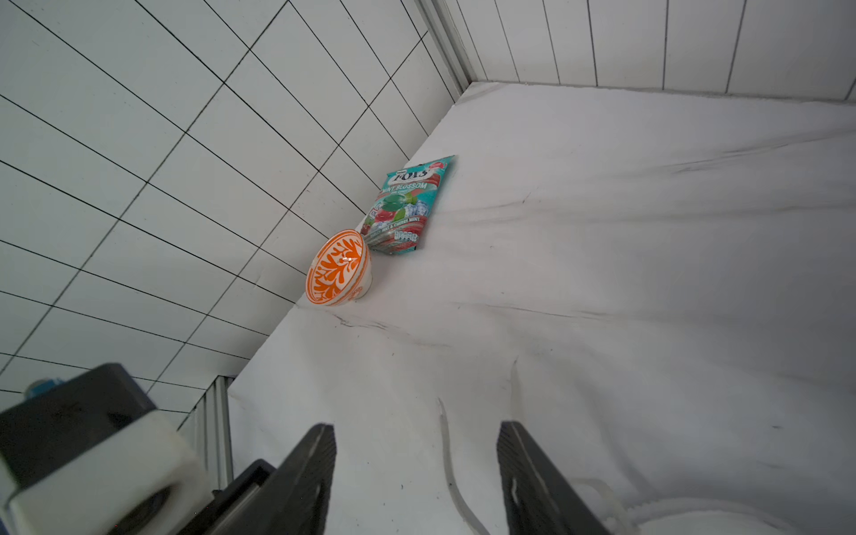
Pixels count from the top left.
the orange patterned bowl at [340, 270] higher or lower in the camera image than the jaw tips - higher
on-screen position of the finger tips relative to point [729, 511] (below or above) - above
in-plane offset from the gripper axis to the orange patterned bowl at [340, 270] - left: 119 mm / down: 121 mm
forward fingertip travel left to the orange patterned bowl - 346 mm
